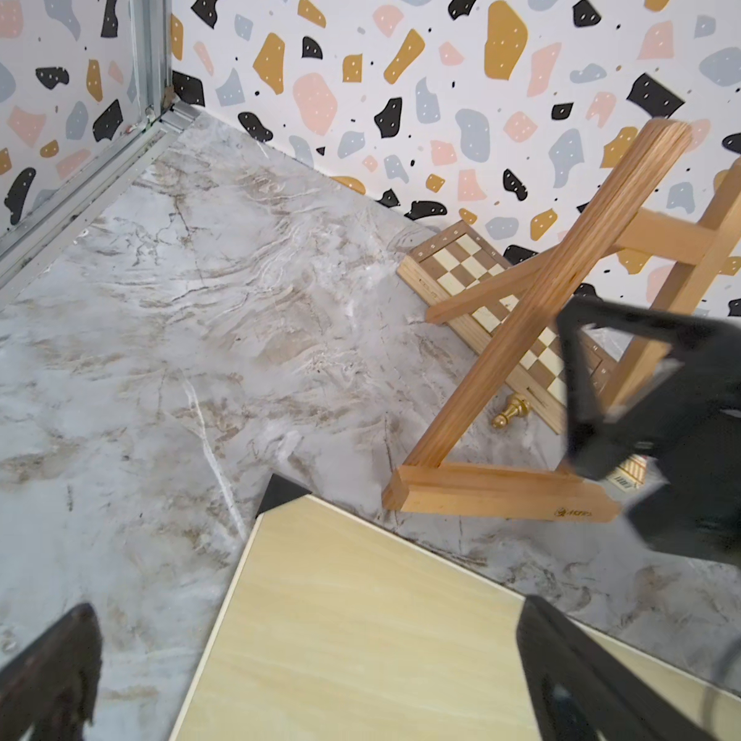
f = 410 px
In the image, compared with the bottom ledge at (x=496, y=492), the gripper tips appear lower.
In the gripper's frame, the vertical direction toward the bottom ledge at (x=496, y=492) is down.
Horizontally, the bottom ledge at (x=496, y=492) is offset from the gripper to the right.
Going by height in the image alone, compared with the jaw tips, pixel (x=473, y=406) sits higher.
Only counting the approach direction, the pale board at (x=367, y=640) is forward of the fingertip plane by 0.12 m.
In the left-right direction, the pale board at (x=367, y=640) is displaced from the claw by 0.04 m to the right.
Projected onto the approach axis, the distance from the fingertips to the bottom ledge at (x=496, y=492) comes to 0.18 m.
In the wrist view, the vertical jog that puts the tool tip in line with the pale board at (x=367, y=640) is 0.19 m down.
